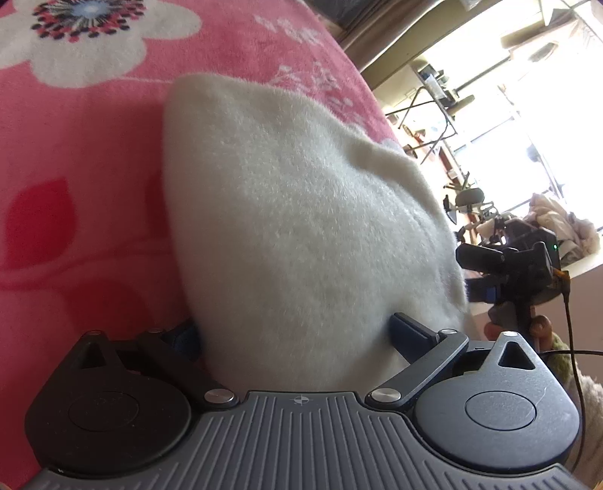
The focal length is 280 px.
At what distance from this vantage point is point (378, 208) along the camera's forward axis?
0.543 feet

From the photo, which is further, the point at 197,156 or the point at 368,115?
the point at 368,115

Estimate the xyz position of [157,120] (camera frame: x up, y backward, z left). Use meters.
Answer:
(0.086, -0.157, 0.097)

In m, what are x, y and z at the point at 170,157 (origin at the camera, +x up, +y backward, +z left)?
(0.047, -0.128, 0.067)

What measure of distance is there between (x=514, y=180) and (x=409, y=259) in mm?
3009

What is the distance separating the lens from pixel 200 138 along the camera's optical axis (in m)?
0.130

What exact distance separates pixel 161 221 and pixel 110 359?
0.090 meters

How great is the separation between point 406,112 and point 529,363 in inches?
92.53

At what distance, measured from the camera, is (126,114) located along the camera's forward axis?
14.2 centimetres

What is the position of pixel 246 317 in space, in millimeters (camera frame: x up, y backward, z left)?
(-27, -106, 22)

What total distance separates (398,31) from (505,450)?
175.3cm

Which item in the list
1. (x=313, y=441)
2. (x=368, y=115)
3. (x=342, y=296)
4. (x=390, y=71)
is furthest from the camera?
(x=390, y=71)

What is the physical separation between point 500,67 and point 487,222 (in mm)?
1406

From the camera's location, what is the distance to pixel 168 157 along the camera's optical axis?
0.422 ft

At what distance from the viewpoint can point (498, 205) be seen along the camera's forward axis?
94.77 inches

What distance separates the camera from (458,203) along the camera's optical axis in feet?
5.771

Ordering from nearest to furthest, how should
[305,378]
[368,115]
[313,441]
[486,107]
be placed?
[313,441] → [305,378] → [368,115] → [486,107]

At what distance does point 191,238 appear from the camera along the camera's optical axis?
0.116 meters

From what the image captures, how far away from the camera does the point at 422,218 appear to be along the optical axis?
18.7 cm

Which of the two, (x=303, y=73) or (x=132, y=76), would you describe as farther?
(x=303, y=73)

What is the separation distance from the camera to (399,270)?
14.9 centimetres

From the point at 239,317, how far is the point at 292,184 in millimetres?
72

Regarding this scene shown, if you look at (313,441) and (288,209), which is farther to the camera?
(288,209)
